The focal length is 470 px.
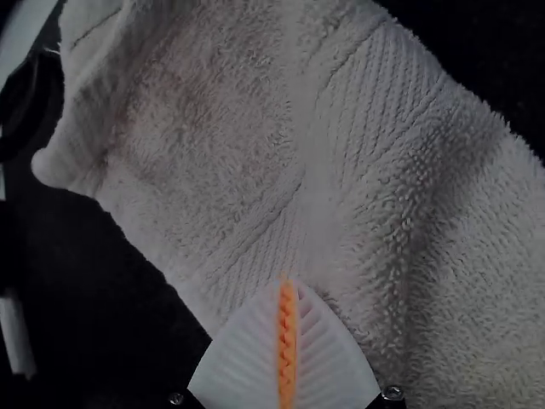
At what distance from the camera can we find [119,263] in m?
0.211

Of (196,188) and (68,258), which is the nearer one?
(196,188)

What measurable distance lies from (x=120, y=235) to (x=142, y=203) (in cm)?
5.1

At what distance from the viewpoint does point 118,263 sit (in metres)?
0.212

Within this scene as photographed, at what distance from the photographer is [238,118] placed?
151 millimetres

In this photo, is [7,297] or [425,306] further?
[7,297]

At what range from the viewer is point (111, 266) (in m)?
0.216

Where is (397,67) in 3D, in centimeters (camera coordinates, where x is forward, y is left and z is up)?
(11.9, -3.2, 3.9)

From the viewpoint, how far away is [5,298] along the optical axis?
29.9 cm

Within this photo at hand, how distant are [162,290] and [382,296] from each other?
0.347ft

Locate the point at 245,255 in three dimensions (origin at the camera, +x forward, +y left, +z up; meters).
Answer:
(0.145, 0.010, -0.013)

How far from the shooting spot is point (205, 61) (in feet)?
0.511

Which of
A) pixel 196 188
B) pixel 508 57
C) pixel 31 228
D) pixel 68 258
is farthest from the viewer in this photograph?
pixel 31 228

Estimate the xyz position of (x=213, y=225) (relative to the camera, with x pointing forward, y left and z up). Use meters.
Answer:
(0.153, 0.021, -0.004)

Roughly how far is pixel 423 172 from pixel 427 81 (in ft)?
0.087

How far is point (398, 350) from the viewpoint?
0.373 feet

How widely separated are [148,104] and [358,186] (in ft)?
0.299

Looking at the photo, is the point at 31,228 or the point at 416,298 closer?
the point at 416,298

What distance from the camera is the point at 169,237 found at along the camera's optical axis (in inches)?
6.38

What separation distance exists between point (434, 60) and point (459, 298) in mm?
66

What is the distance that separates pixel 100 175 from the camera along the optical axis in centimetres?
18.4

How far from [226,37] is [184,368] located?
0.127 metres

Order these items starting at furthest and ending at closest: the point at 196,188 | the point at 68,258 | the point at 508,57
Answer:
the point at 68,258
the point at 196,188
the point at 508,57
